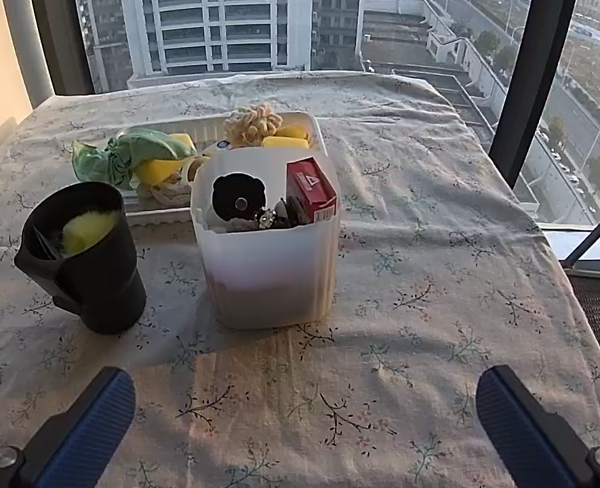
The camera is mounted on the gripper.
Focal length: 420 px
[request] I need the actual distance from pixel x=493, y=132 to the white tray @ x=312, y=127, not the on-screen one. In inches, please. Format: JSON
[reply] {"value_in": 30.5}
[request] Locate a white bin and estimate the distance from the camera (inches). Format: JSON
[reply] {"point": [268, 255], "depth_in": 11.1}
